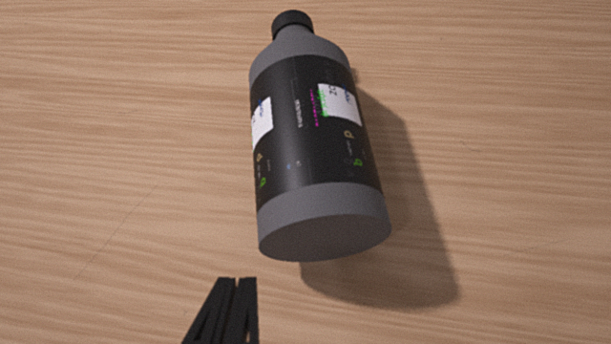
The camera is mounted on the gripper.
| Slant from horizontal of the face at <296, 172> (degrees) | 16 |
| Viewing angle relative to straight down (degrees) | 30 |
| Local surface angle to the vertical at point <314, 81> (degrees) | 77 |
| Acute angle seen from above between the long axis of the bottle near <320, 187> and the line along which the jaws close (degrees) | 83 |
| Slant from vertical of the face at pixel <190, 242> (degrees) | 90 |
